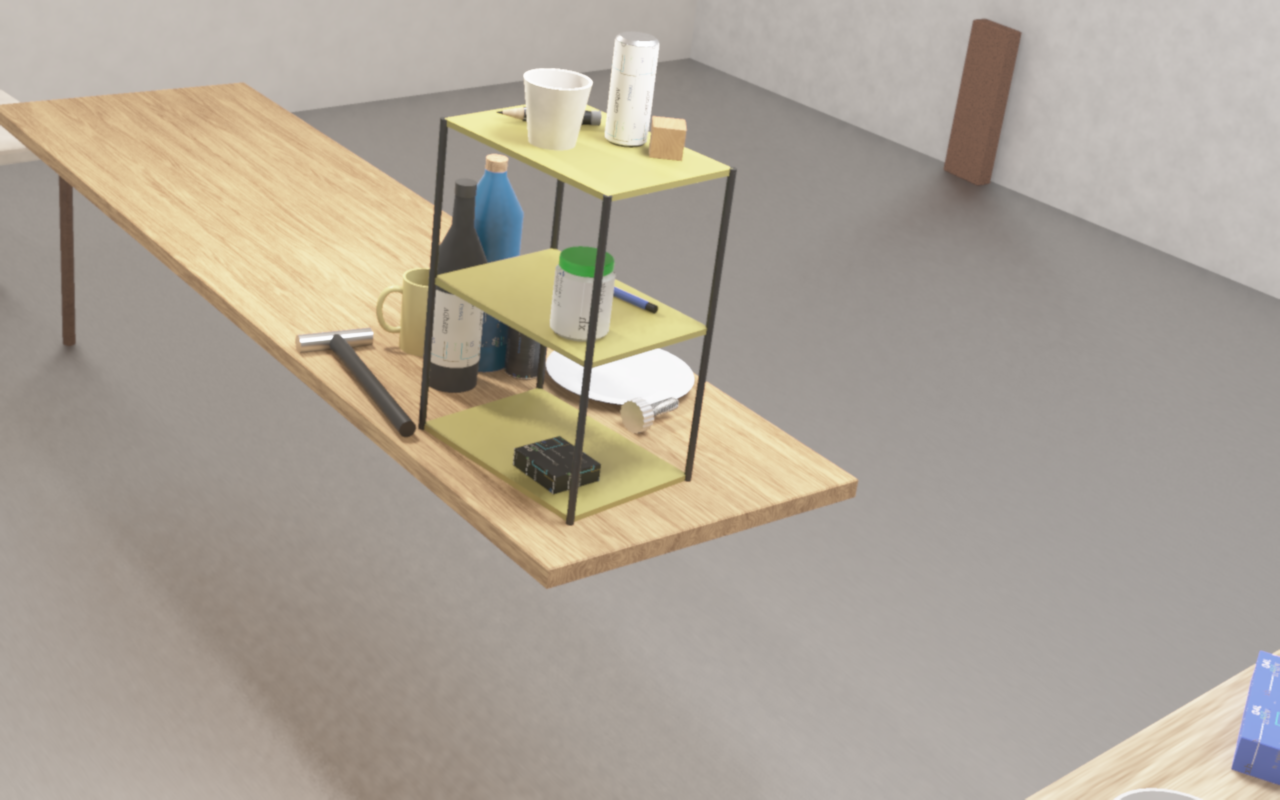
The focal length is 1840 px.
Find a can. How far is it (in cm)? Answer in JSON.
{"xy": [631, 89], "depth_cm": 224.2}
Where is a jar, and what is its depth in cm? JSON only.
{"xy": [579, 293], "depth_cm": 222.9}
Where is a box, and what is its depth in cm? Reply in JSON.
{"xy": [554, 464], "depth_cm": 236.7}
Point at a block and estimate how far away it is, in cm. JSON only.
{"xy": [667, 138], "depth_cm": 224.2}
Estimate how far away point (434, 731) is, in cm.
290.0
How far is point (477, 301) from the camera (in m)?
2.34
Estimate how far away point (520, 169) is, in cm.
532.1
